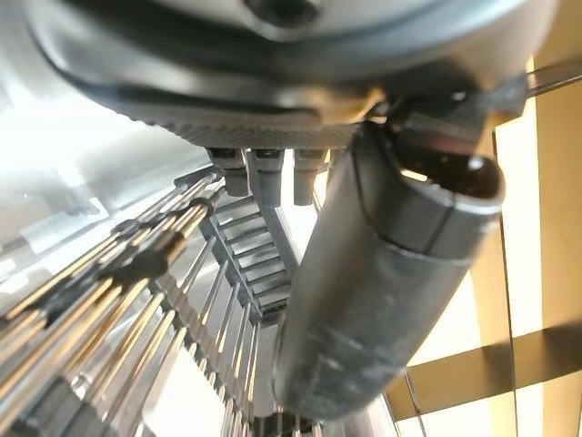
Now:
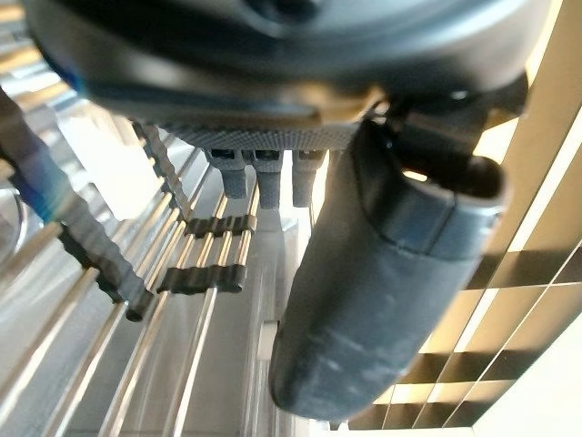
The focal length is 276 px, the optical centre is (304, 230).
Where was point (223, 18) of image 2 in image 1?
on the gripper
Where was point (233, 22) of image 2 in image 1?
on the gripper
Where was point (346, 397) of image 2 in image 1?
on the gripper
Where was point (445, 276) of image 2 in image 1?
on the gripper
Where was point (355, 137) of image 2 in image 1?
on the gripper
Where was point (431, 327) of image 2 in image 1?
on the gripper
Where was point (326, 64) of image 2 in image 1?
on the gripper
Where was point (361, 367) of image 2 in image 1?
on the gripper
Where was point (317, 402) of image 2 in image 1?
on the gripper
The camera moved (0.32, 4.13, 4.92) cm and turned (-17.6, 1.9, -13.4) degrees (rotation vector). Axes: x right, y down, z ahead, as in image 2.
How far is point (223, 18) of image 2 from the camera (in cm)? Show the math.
Same point in image 1: it moves with the camera, so can't triangulate
Depth ≈ 4.1 cm
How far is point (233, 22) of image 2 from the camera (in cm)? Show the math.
Same point in image 1: it moves with the camera, so can't triangulate
Depth ≈ 4.1 cm
